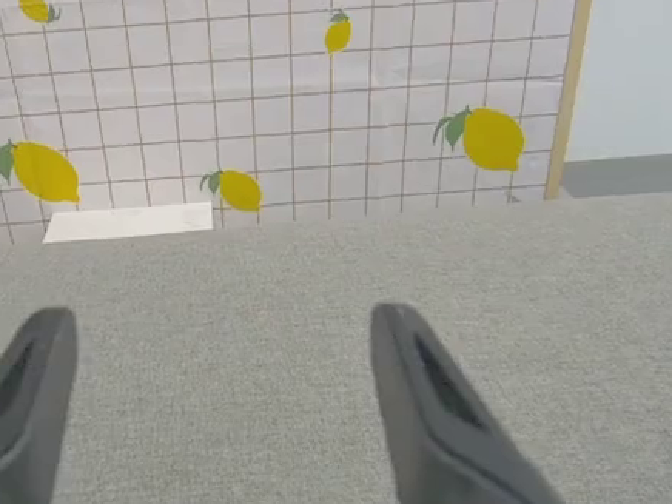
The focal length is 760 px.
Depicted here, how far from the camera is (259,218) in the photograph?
3.352 ft

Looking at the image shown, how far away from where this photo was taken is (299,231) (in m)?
0.489

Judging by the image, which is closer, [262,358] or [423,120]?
[262,358]

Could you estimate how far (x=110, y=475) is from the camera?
29.9cm

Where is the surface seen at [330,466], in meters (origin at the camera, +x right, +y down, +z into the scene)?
(-0.003, 0.086, 0.307)

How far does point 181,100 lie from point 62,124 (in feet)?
0.511

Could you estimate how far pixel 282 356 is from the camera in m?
0.366

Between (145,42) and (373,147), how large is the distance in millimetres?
325

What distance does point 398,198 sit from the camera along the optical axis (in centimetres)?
104.8

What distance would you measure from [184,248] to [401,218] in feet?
0.471

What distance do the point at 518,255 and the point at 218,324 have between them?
18.2cm

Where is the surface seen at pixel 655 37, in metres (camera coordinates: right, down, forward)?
(0.456, -0.312, 1.199)

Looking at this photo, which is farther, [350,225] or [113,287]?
[350,225]

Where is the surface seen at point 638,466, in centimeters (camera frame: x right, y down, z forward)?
(11.6, 8.3, 31.4)

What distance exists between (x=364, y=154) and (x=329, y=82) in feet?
0.368

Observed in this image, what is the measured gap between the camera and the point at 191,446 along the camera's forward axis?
0.313m

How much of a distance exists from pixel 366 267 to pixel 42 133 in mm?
643

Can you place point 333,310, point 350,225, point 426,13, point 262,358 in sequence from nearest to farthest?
point 262,358 → point 333,310 → point 350,225 → point 426,13

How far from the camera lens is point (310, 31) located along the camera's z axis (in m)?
0.929

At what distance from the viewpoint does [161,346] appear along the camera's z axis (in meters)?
0.372

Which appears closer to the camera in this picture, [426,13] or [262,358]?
[262,358]

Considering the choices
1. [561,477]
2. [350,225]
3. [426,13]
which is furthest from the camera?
[426,13]

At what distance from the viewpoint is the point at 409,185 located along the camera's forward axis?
1.059m
